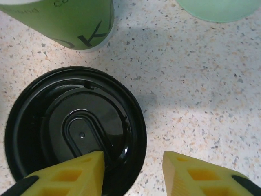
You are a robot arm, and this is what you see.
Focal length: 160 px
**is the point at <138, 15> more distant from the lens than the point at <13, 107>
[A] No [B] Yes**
[B] Yes

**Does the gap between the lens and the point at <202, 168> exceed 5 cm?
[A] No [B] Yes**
[B] Yes

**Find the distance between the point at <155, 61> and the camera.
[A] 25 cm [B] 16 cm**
[B] 16 cm

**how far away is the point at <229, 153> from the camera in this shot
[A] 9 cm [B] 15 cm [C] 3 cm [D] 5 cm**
[B] 15 cm

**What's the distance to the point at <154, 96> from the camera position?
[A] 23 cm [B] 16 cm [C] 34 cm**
[B] 16 cm

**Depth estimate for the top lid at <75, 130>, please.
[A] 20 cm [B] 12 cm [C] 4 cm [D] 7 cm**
[B] 12 cm

